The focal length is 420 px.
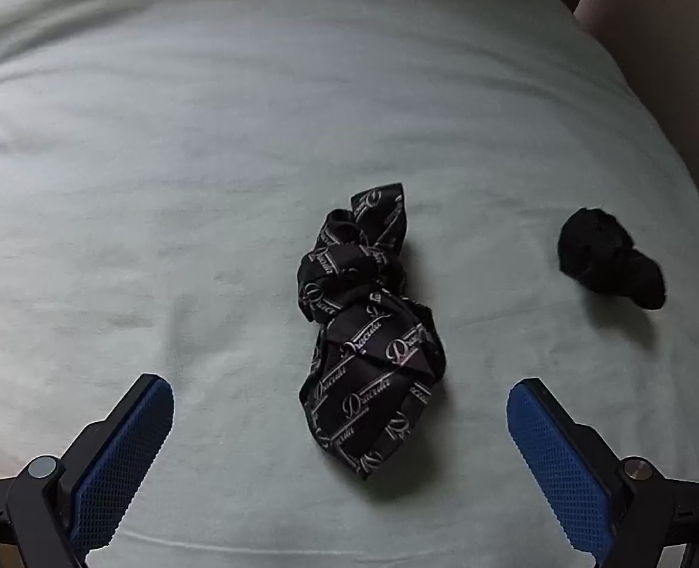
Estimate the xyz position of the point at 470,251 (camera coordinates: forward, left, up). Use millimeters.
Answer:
(213, -63, 17)

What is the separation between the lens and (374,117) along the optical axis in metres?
0.249

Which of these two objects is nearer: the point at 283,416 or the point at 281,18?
the point at 283,416

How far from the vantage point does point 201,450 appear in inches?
6.16

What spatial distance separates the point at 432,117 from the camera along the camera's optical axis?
10.06 inches

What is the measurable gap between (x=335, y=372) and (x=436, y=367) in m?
0.035

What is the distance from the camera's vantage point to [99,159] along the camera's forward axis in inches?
8.41

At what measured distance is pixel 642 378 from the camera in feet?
0.615

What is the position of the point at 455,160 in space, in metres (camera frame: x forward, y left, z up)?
(0.241, -0.064, 0.074)

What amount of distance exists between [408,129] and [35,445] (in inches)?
10.62

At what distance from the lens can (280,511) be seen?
5.88 inches

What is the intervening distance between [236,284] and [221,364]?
39mm

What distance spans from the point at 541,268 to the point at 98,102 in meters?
0.305

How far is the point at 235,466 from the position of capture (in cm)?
15.6

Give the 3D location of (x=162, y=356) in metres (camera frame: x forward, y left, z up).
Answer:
(0.172, 0.083, -0.033)

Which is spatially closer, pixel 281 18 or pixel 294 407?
pixel 294 407

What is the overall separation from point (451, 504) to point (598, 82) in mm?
373

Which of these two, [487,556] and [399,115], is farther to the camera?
[399,115]

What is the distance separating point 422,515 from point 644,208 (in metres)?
0.255

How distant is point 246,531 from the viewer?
0.144m

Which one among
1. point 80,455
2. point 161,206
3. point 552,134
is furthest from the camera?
point 552,134

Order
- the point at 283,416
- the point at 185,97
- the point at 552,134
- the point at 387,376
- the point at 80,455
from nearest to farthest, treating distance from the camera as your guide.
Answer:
the point at 80,455, the point at 387,376, the point at 283,416, the point at 185,97, the point at 552,134

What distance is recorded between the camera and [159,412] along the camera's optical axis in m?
0.100
